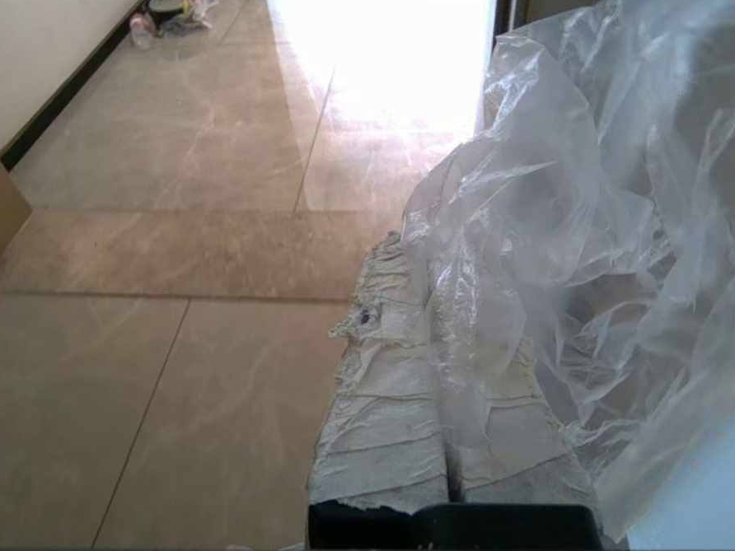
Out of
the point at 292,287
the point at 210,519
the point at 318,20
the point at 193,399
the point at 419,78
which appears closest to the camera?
the point at 210,519

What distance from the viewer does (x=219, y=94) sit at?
4.973ft

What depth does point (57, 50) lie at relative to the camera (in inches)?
59.80

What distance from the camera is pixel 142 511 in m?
0.74

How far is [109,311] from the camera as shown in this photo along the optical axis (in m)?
1.00

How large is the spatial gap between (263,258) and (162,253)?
8.39 inches

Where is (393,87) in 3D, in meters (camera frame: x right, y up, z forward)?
(0.071, 0.518, 1.483)

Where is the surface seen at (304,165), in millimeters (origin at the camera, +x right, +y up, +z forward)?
(-149, 256, 1263)

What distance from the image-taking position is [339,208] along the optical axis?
1152 millimetres

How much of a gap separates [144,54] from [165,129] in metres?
0.48

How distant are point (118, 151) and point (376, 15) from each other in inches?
38.68

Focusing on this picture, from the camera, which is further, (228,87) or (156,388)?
(228,87)

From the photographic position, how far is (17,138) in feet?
4.48

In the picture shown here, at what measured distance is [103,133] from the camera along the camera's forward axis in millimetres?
1419

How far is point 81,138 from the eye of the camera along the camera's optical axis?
4.638 feet

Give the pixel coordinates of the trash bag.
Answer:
[630, 191]

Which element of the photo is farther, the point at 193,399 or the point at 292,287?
the point at 292,287

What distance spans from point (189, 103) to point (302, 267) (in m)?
0.75
